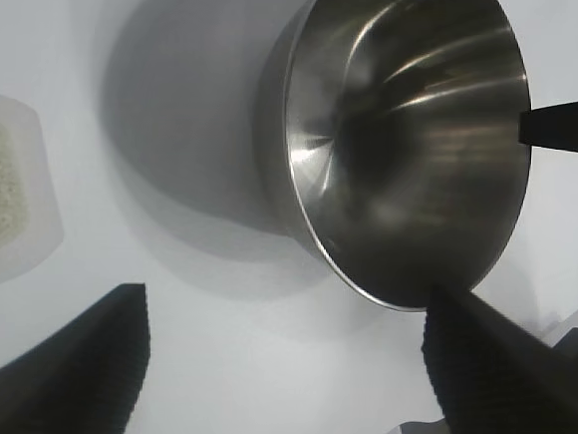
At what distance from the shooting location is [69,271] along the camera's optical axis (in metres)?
0.27

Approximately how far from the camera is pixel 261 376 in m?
0.34

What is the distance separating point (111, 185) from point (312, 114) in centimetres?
12.7

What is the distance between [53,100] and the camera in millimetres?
258

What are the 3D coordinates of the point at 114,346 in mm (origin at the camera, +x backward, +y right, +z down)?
(-102, -34, 25)

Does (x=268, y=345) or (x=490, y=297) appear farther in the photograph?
(x=490, y=297)

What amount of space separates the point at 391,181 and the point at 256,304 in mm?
118

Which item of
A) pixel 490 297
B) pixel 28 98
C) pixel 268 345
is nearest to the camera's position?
pixel 28 98

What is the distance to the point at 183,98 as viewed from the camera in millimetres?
296

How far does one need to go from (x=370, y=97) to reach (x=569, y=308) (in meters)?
0.39

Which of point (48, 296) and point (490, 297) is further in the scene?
point (490, 297)

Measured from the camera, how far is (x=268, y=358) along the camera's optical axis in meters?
0.34

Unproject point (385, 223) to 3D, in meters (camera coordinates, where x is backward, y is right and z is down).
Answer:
(-0.324, 0.060, 0.004)

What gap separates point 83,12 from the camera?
0.26 metres

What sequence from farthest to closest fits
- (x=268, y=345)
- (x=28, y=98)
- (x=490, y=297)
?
(x=490, y=297) → (x=268, y=345) → (x=28, y=98)

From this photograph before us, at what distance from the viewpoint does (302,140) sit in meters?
0.32

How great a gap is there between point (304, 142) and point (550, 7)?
35.6 centimetres

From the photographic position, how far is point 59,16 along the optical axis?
257mm

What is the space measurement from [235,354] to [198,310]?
4.1 centimetres

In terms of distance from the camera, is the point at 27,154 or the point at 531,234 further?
the point at 531,234

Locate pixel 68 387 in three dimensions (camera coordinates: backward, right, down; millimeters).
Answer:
(-84, -35, 27)

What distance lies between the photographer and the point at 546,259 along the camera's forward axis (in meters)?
0.53

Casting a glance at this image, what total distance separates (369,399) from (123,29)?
1.016 feet
